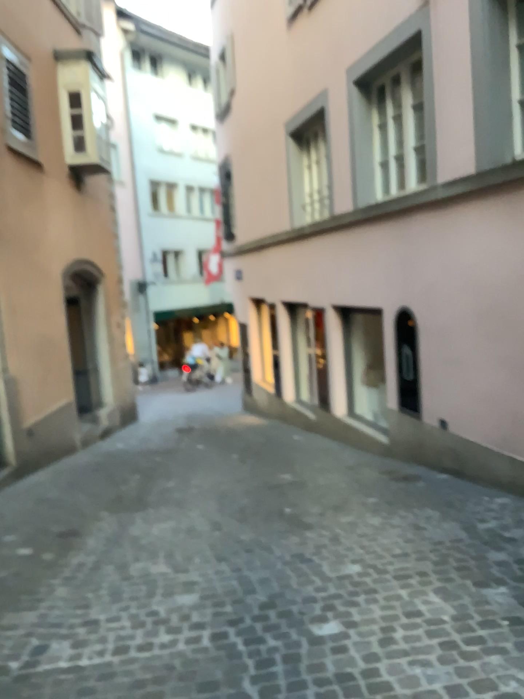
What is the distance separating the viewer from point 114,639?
2785mm

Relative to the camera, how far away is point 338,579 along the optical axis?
125 inches

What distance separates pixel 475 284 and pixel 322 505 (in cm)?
210

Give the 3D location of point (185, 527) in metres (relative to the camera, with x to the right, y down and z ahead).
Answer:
(-0.56, 1.38, 4.41)

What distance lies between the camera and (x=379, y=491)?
484cm

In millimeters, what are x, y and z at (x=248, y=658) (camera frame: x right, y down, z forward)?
(-52, 1321, 2469)

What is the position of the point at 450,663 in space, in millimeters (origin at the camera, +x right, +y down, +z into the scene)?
(720, 1222, 2246)

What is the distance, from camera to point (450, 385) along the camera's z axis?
16.2ft

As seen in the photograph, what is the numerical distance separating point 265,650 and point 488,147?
3.68 metres

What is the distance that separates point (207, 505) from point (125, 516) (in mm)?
671

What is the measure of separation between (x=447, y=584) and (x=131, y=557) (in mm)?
2035

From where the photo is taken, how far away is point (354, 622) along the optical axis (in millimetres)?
2652

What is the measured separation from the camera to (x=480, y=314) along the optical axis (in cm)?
464

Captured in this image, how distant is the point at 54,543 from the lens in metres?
4.28

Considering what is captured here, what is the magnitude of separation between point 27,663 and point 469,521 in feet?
8.94

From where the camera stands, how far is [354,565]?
10.9ft

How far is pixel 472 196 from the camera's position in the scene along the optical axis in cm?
447
